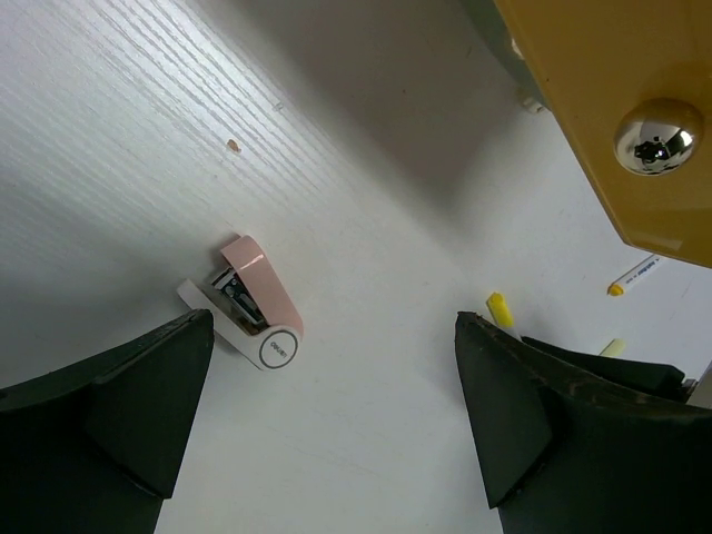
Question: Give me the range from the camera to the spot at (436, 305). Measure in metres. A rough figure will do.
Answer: Around 0.31 metres.

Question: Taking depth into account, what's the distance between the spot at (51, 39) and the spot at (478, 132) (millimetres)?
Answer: Approximately 229 millimetres.

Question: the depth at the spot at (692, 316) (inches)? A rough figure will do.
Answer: About 24 inches.

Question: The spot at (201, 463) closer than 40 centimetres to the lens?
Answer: yes

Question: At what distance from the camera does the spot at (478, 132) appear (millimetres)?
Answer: Around 281 millimetres.

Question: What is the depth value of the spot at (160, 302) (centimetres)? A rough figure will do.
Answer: Somewhere near 21 centimetres.

